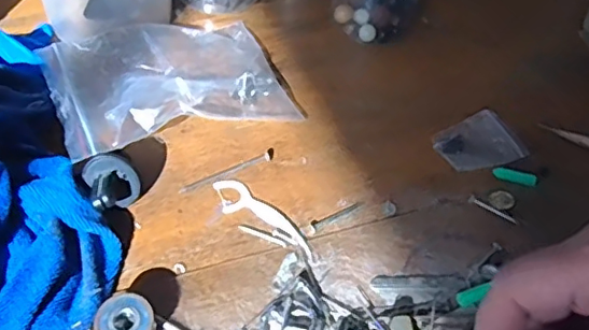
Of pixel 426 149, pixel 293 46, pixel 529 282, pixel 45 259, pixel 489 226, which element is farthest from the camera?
pixel 293 46

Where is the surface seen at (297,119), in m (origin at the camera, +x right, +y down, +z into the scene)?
(0.002, -0.030, 0.409)

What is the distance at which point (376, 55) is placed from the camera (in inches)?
17.88

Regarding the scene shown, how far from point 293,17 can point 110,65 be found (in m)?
0.15

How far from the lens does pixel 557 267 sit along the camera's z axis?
21.8 cm

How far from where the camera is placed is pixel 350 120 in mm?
414

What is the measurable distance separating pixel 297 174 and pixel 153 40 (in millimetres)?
139

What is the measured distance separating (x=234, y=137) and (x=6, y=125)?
0.456ft

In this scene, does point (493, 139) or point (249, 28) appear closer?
point (493, 139)

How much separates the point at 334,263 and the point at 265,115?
114mm

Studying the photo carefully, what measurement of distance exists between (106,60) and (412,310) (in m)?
0.25

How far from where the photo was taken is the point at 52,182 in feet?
1.10

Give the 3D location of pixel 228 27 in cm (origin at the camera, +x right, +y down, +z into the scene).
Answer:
(-5.0, -10.4, 45.6)

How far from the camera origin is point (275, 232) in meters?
0.36

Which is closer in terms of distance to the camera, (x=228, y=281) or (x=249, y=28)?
(x=228, y=281)

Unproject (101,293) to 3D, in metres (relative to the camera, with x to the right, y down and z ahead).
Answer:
(-0.102, 0.068, 0.321)

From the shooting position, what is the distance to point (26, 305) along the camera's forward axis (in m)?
0.30

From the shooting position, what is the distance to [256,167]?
38.7cm

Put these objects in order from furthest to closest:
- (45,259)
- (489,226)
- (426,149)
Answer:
(426,149)
(489,226)
(45,259)

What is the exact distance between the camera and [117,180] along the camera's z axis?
0.35 metres

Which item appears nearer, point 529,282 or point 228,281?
point 529,282

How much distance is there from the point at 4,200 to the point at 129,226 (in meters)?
0.07

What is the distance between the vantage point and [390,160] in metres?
0.40
